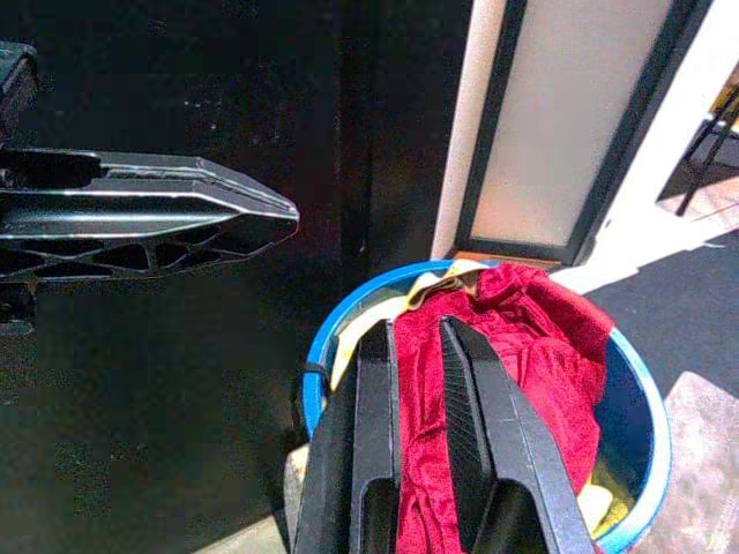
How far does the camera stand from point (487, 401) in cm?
8.1

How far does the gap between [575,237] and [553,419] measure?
968 millimetres

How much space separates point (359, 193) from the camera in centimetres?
47.1

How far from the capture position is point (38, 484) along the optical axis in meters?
0.474

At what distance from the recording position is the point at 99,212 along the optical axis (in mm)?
115

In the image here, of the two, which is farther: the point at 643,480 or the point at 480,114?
the point at 480,114

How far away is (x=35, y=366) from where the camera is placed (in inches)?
15.12

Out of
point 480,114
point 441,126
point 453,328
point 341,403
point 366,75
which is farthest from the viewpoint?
point 480,114

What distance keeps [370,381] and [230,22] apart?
30.2 centimetres

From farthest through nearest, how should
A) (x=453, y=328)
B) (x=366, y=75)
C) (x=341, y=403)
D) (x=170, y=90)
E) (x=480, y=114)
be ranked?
(x=480, y=114), (x=366, y=75), (x=170, y=90), (x=453, y=328), (x=341, y=403)

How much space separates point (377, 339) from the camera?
0.312 ft

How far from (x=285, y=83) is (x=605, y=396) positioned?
0.405 m

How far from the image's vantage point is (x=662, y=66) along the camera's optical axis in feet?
3.162

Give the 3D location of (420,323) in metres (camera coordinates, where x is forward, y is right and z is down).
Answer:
(0.486, 0.053, 0.054)

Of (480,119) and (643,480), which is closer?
(643,480)

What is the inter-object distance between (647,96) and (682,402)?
0.664m

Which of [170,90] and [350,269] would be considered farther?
[350,269]

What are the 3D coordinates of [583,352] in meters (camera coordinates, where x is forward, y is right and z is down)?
(0.469, 0.215, 0.081)

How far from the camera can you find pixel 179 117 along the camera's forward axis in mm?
326

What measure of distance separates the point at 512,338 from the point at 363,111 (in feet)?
0.865

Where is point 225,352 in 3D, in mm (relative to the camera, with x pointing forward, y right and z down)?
(495, -151, 85)

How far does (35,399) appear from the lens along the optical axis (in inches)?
15.98
